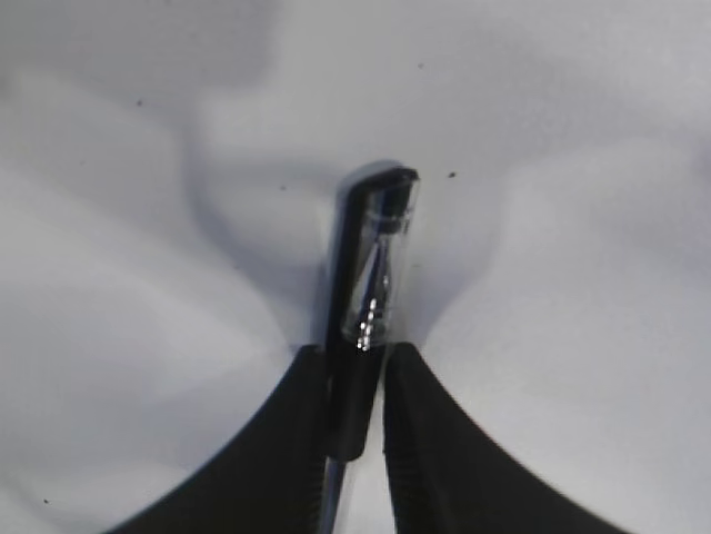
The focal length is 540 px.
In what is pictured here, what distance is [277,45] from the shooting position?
10.3cm

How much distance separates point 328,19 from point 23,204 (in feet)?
0.26

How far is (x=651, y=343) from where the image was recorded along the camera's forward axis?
116 mm

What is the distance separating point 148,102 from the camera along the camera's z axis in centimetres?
11.0

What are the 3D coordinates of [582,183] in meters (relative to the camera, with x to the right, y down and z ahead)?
(0.043, -0.012, 0.105)

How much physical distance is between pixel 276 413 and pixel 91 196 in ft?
0.22

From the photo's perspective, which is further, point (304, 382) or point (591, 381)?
point (591, 381)

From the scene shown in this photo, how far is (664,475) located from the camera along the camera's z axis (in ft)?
0.42

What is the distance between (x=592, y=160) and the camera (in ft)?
0.34

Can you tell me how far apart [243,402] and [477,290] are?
0.213ft

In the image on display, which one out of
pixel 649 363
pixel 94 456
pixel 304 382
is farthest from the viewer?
pixel 94 456

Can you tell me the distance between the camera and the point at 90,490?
156 mm

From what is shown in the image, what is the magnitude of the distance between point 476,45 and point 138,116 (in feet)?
0.22

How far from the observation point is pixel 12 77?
0.365 feet

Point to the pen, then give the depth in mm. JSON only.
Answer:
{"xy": [372, 256], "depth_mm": 108}

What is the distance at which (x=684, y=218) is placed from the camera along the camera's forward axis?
0.10 meters

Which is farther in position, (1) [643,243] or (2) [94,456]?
(2) [94,456]

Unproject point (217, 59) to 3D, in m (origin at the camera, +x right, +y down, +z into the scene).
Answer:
(-0.027, -0.036, 0.105)
